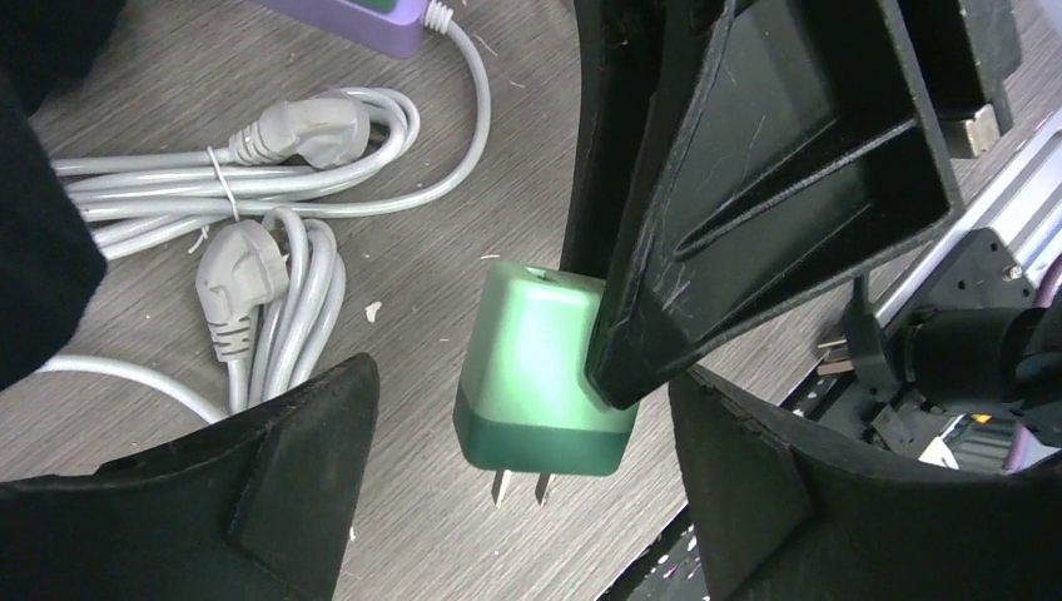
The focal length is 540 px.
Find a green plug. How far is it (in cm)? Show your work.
Pixel: (536, 425)
Opposite edges: (532, 472), (572, 275)
Size in pixels = √((572 - 532)² + (472 - 275)²) = 201 px
Actual size ≈ 4.6 cm
Distance = focal length · actual size / size in pixels = 540 · 4.6 / 201 = 12.4 cm
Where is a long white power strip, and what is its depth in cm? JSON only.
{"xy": [271, 278], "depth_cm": 21.6}
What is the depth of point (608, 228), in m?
0.140
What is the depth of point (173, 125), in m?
0.247
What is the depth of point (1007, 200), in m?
0.377
